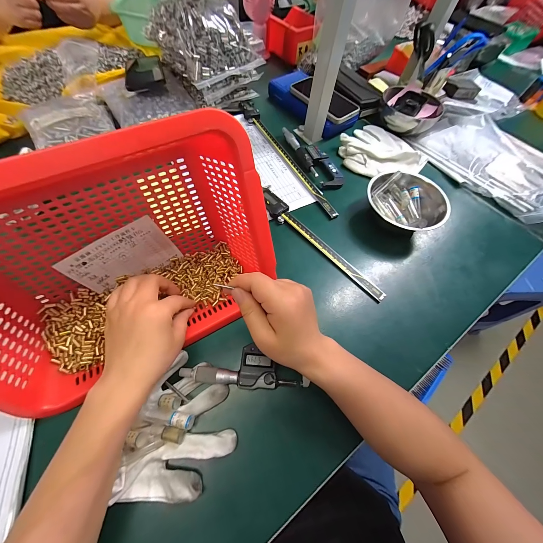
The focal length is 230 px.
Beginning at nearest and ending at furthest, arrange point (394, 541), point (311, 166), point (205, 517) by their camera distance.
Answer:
point (205, 517), point (394, 541), point (311, 166)

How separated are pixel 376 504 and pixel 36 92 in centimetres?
101.1

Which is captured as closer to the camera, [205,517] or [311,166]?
[205,517]

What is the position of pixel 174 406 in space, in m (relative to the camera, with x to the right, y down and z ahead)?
(-0.106, 0.148, 0.250)

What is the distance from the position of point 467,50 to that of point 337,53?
1.169 ft

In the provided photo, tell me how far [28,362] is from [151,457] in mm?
166

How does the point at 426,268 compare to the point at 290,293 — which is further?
the point at 426,268

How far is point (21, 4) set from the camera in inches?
20.21

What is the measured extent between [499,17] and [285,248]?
3.993ft

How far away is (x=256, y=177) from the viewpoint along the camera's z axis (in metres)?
0.21

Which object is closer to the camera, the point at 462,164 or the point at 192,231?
the point at 192,231

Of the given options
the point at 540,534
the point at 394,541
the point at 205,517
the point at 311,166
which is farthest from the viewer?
the point at 311,166

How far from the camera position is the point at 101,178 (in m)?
0.23

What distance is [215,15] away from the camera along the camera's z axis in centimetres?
44.0

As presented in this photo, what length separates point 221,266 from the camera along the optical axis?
0.34 m

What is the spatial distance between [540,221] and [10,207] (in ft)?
2.48

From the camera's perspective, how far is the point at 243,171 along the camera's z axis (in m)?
0.20

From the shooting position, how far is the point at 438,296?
13.38 inches

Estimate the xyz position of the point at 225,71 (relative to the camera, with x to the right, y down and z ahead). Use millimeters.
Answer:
(-95, -410, 470)

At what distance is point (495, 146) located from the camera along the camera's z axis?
0.48 m

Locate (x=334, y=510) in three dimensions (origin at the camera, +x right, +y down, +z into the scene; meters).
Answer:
(0.083, 0.315, 0.301)

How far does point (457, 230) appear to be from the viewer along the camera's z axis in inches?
16.64

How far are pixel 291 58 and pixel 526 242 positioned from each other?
727mm
